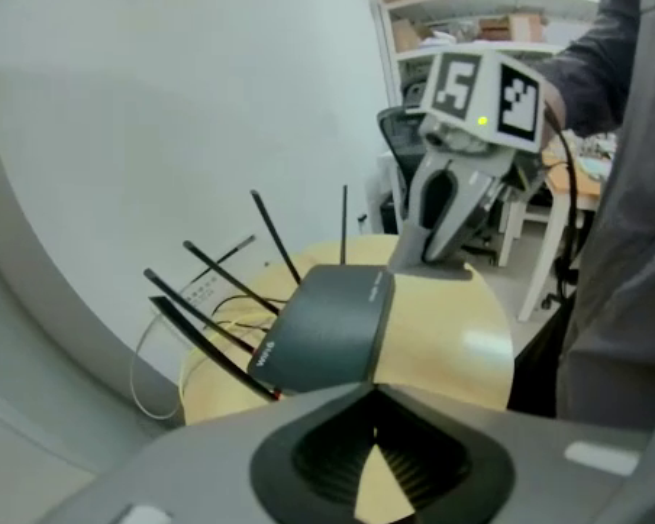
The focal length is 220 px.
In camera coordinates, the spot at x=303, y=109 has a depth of 65 centimeters.
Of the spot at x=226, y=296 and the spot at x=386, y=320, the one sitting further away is the spot at x=226, y=296.
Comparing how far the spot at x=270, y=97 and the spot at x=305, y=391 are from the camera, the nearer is the spot at x=305, y=391.
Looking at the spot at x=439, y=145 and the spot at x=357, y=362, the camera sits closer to the spot at x=439, y=145.
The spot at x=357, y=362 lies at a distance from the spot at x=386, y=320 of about 10 centimeters.
